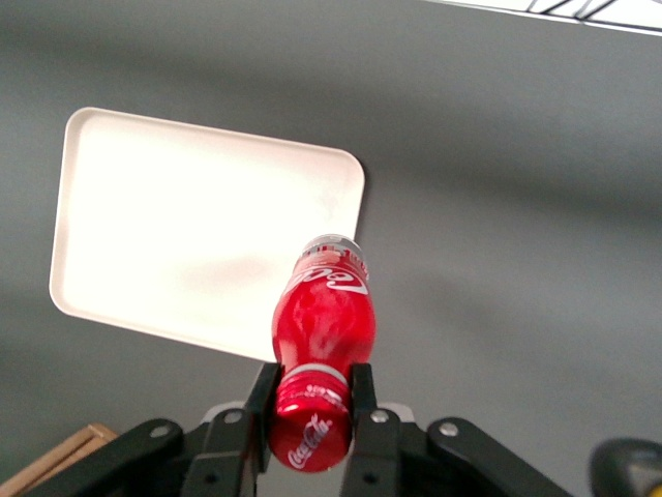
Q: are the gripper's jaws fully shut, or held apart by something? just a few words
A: held apart, closed around a bottle
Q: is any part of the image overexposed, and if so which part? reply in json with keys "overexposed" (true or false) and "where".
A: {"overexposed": true, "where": "the pale tray and the bright strip in the top right corner"}
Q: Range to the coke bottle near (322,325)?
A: Approximately 17.1 centimeters.
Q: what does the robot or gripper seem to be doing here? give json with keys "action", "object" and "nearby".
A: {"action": "holding, maybe to pick up or place", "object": "red coca-cola bottle", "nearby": "pale rectangular tray"}
